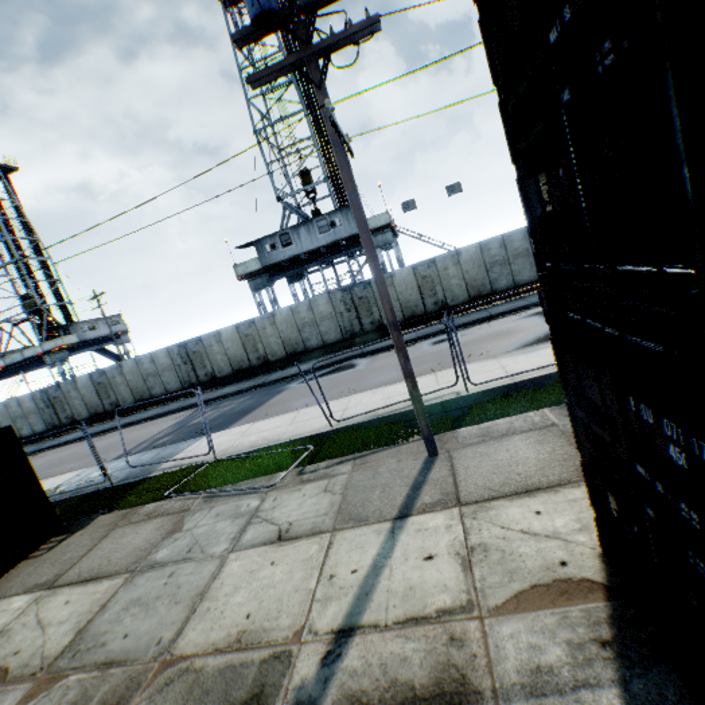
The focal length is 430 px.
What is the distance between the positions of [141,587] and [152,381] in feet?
74.3

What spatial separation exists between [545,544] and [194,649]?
4.53 m

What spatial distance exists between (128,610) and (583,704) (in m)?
6.29

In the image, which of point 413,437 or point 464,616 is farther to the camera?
point 413,437

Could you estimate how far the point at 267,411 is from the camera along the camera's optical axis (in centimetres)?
1736

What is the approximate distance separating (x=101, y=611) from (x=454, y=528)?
575 cm

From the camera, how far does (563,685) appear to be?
353 centimetres

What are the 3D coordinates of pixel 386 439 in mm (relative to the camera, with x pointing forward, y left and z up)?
(10178, -805, -2085)

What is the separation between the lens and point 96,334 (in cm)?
4154

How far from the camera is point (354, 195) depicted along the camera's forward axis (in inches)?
297

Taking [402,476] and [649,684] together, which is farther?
[402,476]

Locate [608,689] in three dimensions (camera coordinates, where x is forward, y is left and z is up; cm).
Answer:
(340, -204, -270)

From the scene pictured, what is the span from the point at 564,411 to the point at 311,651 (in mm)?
6342

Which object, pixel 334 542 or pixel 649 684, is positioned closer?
pixel 649 684

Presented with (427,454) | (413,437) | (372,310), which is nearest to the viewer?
(427,454)

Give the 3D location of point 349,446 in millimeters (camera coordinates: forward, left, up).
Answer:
(10367, 91, -2292)

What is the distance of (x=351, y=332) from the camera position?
25.1 metres

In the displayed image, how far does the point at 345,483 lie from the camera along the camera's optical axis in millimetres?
8377

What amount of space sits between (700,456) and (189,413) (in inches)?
901

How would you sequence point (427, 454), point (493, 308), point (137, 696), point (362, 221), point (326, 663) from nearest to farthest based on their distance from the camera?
point (326, 663) < point (137, 696) < point (362, 221) < point (427, 454) < point (493, 308)

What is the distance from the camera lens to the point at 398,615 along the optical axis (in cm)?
477

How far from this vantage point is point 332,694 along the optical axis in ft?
13.3

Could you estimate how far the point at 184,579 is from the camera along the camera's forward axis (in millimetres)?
6837
